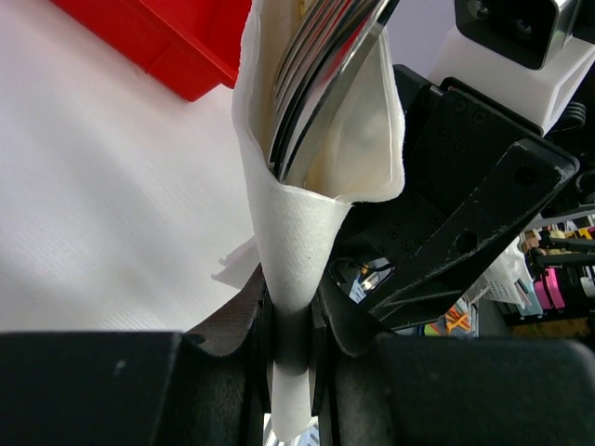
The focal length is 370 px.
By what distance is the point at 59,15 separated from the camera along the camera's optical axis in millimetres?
317

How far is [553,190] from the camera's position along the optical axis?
0.424ft

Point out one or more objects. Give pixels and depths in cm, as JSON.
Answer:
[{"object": "paper napkin", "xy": [297, 232], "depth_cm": 8.8}]

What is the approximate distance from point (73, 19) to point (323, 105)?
0.36 meters

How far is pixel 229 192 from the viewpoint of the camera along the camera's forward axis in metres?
0.41

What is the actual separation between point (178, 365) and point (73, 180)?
30.4 cm

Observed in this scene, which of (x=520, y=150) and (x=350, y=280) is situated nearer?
(x=520, y=150)

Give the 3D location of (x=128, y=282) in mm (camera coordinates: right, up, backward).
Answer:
(-138, -47, -296)

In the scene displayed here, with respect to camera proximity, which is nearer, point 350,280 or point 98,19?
point 98,19

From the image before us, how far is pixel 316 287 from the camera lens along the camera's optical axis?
0.10m

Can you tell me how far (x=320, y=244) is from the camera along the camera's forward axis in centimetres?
9.3

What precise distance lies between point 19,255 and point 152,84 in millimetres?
213

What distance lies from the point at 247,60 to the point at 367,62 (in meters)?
0.03

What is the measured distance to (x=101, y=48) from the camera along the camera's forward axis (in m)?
0.34

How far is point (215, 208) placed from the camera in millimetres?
391

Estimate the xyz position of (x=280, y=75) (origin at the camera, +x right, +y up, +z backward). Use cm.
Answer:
(-0.4, 3.4, -8.4)

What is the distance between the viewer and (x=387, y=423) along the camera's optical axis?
0.04 m
